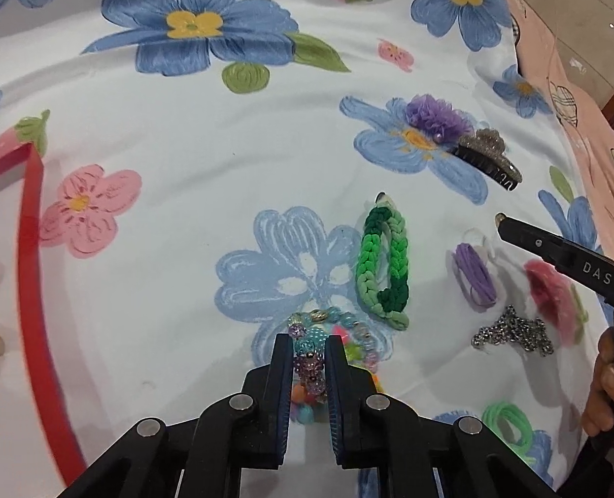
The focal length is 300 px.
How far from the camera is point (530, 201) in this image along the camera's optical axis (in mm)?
308

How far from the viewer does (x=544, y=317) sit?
19.8 cm

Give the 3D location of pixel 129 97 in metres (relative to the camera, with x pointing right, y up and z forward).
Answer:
(-0.156, 0.137, 0.212)

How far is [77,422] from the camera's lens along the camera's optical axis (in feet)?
0.316

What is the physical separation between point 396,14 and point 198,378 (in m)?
0.607

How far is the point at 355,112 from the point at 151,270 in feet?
0.777

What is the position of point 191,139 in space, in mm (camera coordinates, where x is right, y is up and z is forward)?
(-85, 82, 204)

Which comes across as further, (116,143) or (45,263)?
(116,143)

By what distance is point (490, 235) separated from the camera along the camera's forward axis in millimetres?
235

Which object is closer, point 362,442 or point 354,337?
point 362,442

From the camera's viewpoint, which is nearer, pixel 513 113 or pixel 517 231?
pixel 517 231

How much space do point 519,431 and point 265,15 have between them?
0.518 meters

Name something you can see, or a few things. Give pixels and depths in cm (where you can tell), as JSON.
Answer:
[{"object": "pink puff", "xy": [551, 295], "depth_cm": 20.8}, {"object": "green hair tie", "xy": [511, 423]}, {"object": "green braided bracelet", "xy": [383, 268]}, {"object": "purple puff", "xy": [437, 118], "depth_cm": 28.9}, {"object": "red-rimmed tray", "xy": [33, 259]}, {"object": "silver chain", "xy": [514, 335]}]

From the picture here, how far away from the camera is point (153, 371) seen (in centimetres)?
12.3

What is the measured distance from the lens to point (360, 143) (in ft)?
0.823

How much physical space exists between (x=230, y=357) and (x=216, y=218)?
0.082 metres

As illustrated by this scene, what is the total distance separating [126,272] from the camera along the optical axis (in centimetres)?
14.5

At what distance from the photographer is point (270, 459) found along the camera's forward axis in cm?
6.0
